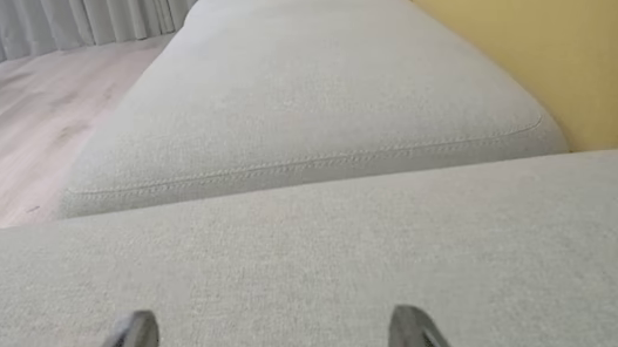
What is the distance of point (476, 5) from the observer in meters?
1.006

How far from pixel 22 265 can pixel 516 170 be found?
344mm

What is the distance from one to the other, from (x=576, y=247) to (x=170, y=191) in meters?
0.399

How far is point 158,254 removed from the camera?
0.342 meters

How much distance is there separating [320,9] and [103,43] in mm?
2953

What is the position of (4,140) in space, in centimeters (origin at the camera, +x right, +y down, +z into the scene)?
(-110.7, -12.5, 207.2)

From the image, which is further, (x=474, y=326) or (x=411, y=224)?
(x=411, y=224)

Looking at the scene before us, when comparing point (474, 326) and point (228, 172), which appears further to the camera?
point (228, 172)

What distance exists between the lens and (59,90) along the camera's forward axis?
2.687 metres

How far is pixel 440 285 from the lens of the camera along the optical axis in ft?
0.930

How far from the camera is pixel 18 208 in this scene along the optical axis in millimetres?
1467

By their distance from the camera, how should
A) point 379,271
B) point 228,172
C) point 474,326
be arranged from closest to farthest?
point 474,326 → point 379,271 → point 228,172

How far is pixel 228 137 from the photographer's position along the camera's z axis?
62.8 centimetres

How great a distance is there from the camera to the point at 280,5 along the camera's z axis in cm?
130.0

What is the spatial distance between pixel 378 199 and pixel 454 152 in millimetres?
218

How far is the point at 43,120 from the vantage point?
2244 millimetres

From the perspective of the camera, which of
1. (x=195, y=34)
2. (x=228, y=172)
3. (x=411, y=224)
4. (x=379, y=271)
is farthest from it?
(x=195, y=34)

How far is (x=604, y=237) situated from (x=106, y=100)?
2.321 metres

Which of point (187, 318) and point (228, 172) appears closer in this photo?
point (187, 318)

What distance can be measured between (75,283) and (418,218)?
20.7 centimetres

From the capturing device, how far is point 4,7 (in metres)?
3.648

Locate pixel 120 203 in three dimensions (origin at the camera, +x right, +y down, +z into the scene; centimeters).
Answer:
(-19.7, 3.0, 59.4)

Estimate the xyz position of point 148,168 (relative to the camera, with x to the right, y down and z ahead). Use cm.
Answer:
(-16.9, -0.6, 60.9)
